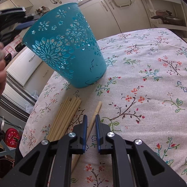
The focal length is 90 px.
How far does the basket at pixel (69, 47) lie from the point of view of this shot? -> roughly 11.9 centimetres
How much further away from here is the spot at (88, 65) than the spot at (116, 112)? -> roughly 3.4 centimetres
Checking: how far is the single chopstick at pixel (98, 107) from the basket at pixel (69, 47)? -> roughly 10.4 centimetres
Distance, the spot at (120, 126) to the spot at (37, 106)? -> roughly 26.4 centimetres
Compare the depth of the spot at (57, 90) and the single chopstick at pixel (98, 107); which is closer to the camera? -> the single chopstick at pixel (98, 107)
